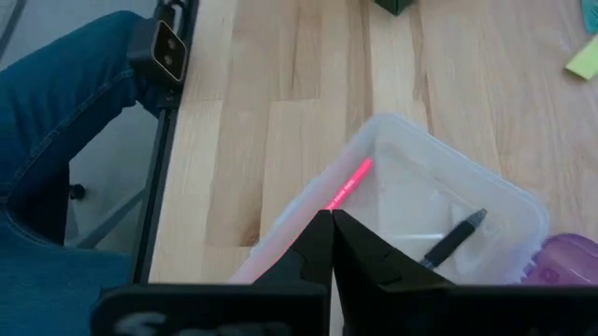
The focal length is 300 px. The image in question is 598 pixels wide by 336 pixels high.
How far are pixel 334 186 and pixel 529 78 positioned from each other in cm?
18.5

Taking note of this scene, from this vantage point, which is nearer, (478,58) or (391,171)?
(391,171)

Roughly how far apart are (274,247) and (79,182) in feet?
4.307

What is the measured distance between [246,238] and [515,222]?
19.9cm

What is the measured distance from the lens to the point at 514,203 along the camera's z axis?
214mm

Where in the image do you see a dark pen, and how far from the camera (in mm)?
(455, 238), 208 mm

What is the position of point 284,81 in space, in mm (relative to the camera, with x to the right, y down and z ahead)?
(-14, -83, 284)

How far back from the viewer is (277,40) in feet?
0.988

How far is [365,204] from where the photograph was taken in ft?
0.771

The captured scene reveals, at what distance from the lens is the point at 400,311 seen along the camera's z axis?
0.160 ft

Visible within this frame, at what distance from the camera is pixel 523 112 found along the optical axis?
240 millimetres

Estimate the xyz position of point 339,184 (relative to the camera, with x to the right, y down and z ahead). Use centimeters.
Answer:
(3.2, 1.2, 24.3)

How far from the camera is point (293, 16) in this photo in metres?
0.308

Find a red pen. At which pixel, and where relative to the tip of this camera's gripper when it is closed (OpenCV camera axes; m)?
(350, 184), offset (0.030, -0.007, 0.128)

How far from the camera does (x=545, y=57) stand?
0.251m

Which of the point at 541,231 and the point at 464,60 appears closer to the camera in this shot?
the point at 541,231

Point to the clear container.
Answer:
(420, 215)

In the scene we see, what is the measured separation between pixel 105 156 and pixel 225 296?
1440 mm

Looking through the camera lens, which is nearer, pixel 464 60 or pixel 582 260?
pixel 582 260

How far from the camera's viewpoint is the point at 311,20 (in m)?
0.302
